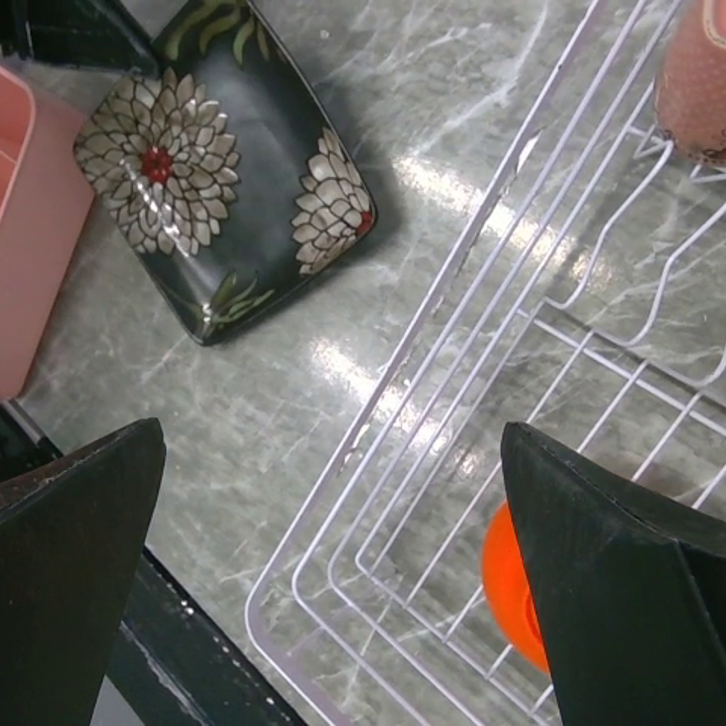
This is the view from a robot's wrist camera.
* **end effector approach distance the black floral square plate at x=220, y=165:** 0.29 m.
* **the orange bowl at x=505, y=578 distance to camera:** 0.30 m.
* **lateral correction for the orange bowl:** Right.
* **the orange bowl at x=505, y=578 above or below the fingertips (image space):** Below.
